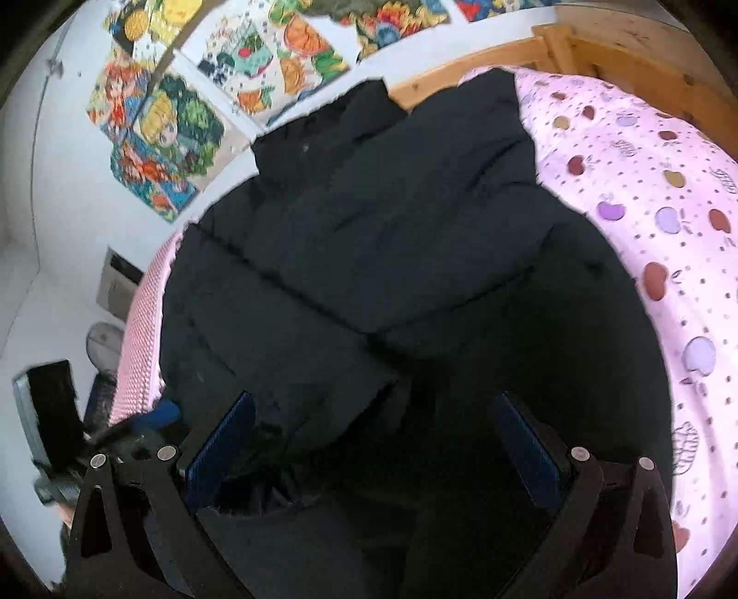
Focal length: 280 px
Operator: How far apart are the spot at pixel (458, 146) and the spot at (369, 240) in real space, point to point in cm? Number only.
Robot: 9.9
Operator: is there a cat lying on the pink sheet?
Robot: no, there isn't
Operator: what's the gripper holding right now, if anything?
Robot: nothing, it looks empty
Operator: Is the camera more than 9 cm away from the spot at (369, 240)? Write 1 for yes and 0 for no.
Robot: 1
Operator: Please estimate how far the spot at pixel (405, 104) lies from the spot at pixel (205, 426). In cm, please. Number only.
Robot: 59.4
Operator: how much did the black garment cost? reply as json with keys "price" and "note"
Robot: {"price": null, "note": "can't tell the price from the photo"}
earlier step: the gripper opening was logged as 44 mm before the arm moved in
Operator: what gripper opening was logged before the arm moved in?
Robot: 44 mm
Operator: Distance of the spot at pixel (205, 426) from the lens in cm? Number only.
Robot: 7.7
